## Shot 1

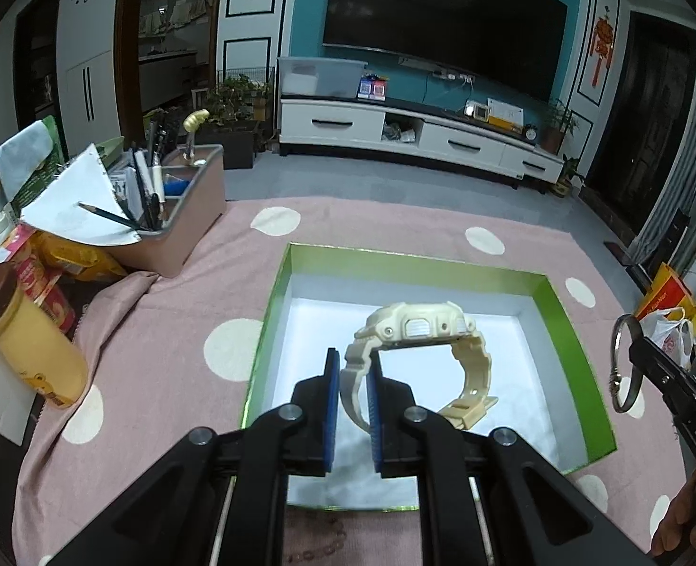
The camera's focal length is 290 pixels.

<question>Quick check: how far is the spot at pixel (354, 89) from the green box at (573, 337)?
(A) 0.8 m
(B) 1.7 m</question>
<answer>B</answer>
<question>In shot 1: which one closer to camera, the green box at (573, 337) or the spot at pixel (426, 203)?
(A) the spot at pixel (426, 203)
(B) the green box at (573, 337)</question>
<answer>B</answer>
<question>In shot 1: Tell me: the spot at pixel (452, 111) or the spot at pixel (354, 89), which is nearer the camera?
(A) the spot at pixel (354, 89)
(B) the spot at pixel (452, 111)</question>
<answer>A</answer>
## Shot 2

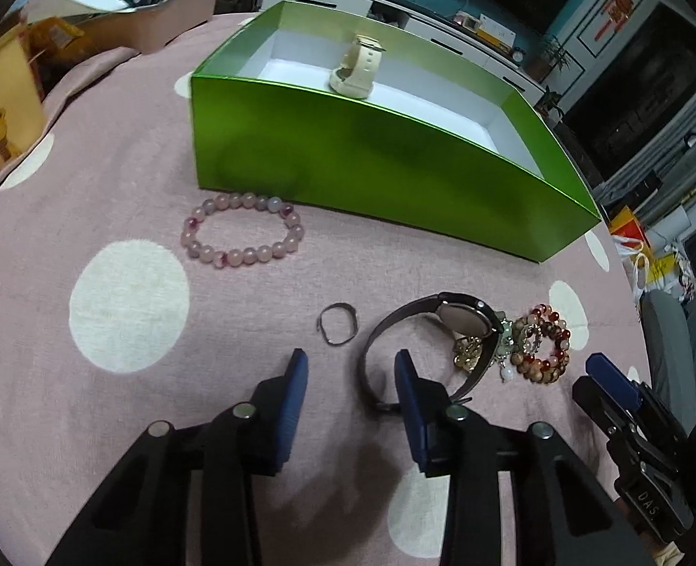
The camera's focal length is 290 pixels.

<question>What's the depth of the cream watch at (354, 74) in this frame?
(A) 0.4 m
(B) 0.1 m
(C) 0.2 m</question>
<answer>C</answer>
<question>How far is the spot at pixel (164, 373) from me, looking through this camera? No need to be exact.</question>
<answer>0.1 m.</answer>
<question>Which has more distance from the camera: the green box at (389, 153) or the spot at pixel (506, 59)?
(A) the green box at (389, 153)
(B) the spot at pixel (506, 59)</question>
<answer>B</answer>
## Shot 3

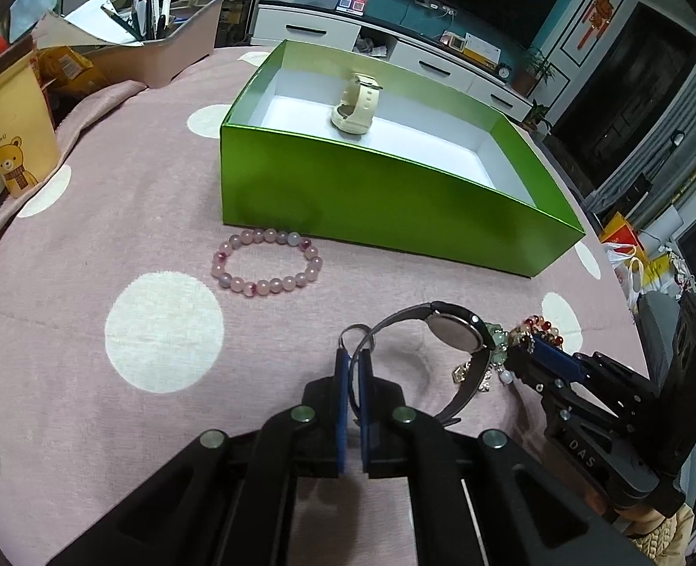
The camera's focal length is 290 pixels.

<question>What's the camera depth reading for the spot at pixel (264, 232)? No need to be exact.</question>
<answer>0.2 m.</answer>
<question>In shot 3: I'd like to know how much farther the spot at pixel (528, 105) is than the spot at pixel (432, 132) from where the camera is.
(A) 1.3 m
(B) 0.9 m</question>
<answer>A</answer>
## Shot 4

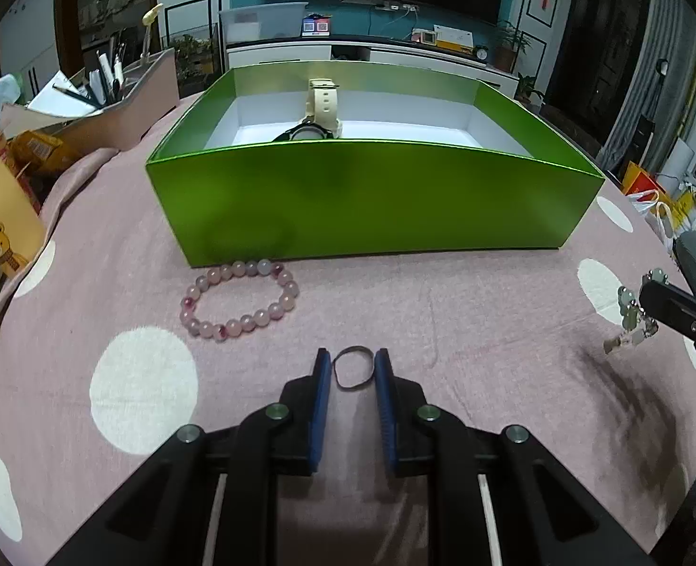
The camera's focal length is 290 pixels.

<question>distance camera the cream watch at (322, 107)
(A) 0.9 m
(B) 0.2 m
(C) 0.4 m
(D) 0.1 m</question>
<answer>B</answer>
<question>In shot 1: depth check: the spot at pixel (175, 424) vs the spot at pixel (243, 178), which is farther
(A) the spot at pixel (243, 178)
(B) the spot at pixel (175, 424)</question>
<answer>A</answer>
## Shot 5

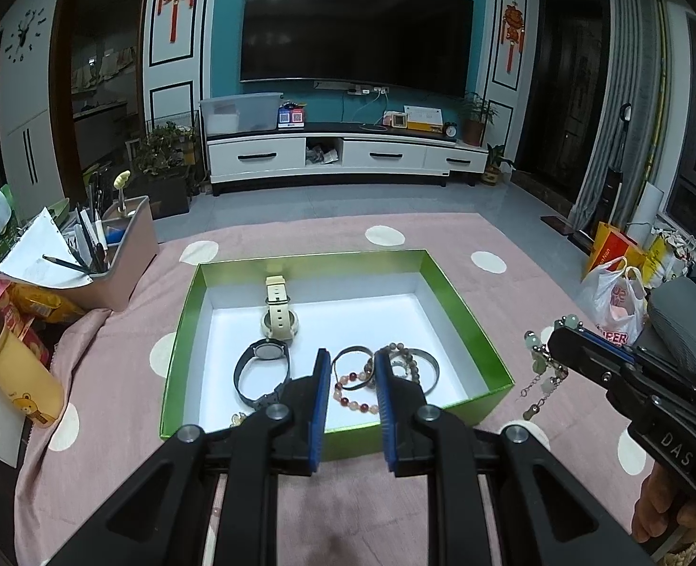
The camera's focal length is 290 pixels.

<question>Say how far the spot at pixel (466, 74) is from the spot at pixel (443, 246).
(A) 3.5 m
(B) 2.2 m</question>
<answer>B</answer>
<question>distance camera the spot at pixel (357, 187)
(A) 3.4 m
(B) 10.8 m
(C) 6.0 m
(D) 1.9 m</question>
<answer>D</answer>
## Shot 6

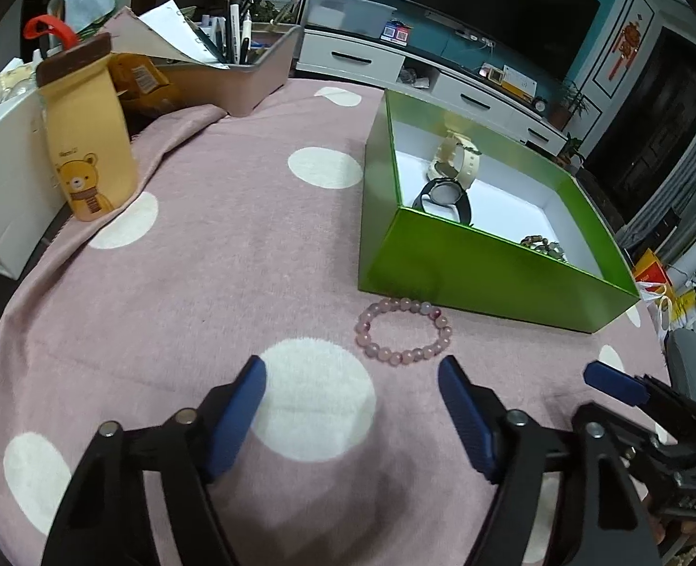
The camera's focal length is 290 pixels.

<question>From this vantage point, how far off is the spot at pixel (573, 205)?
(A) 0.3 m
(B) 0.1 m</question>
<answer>A</answer>
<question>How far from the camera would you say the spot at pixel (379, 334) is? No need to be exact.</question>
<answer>0.2 m.</answer>
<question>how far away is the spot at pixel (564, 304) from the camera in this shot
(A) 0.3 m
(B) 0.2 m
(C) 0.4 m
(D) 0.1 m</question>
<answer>B</answer>
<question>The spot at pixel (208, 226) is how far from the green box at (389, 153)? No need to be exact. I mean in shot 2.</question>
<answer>0.1 m.</answer>
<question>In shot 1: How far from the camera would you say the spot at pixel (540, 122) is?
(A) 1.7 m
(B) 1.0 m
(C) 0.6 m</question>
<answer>A</answer>
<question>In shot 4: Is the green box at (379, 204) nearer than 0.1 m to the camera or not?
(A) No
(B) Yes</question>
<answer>A</answer>
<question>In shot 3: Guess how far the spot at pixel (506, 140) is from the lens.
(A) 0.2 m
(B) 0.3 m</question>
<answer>B</answer>
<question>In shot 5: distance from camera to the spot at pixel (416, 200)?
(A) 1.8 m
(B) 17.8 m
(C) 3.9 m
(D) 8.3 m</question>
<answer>A</answer>
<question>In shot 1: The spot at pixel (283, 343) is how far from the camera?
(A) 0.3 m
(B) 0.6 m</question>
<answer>A</answer>
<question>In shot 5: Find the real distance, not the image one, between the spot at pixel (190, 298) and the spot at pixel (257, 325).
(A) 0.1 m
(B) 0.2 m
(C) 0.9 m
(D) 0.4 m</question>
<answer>A</answer>
